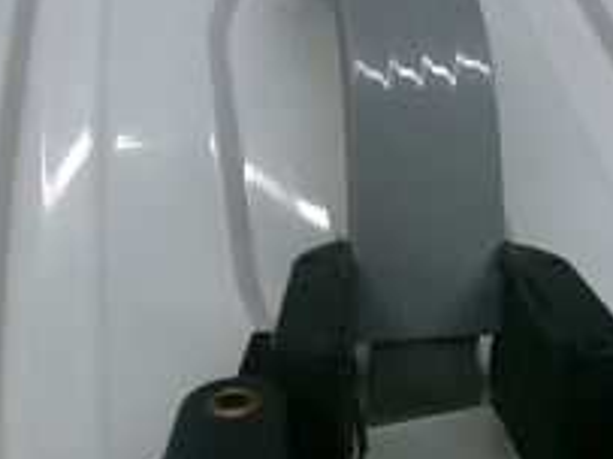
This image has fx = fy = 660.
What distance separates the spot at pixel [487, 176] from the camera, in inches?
Looks like 3.7 in.
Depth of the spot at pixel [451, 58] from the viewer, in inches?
Estimated at 3.8 in.
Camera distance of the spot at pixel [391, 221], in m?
It's roughly 0.092 m from the lens.
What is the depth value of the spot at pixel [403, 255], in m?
Looks like 0.091 m.
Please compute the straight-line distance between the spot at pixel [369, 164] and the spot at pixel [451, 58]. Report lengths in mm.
approx 21 mm
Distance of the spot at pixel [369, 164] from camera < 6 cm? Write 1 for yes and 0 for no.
0
